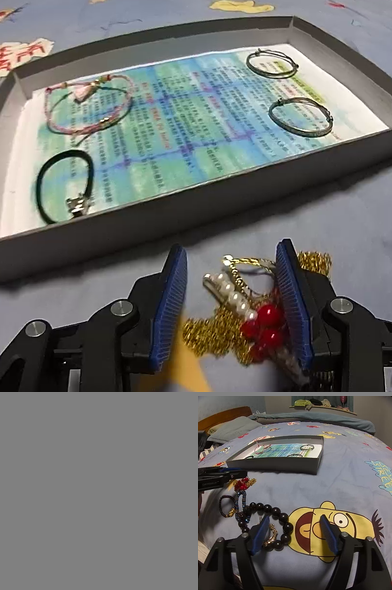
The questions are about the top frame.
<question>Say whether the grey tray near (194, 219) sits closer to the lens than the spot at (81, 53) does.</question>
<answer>Yes.</answer>
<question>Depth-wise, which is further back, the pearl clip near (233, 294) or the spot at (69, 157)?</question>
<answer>The spot at (69, 157).</answer>
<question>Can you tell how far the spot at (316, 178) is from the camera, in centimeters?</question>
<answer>15.1 centimeters.</answer>
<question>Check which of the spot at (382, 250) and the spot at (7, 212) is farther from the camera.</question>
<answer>The spot at (7, 212).</answer>
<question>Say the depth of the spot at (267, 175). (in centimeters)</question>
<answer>13.2 centimeters.</answer>
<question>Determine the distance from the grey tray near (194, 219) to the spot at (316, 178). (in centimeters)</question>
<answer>7.0 centimeters.</answer>
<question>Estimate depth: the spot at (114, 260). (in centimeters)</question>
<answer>13.6 centimeters.</answer>
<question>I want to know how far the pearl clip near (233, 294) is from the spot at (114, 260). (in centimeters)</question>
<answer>5.7 centimeters.</answer>
